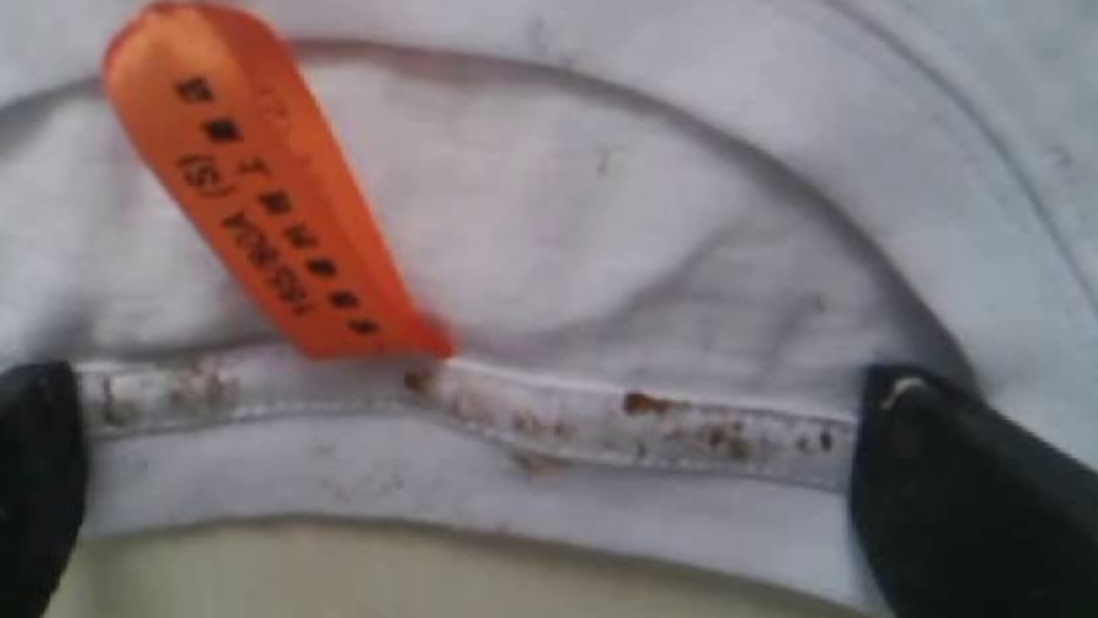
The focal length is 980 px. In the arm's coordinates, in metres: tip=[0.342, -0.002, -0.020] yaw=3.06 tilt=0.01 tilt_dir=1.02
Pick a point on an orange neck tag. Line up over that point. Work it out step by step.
Orange neck tag: pixel (271, 189)
Going straight down, the gripper lands at: (478, 436)
Offset right in the picture ≈ -0.021 m
Offset up in the picture ≈ 0.035 m
Picture right, in the arm's axes = (cos(yaw), sin(yaw)) = (cos(3.06), sin(3.06)) = (-0.997, 0.082)
Picture up, in the arm's axes = (-sin(yaw), cos(yaw)) = (-0.082, -0.997)
Move = offset right × picture right + offset up × picture up = -0.021 × (-0.997, 0.082) + 0.035 × (-0.082, -0.997) = (0.018, -0.037) m
Goal = tip + move = (0.342, -0.002) + (0.018, -0.037) = (0.360, -0.039) m
Length of the move = √(0.018² + (-0.037)²) = 0.041 m
Lined up before the move (within 0.02 m)? 0.041 ≥ 0.02, so no
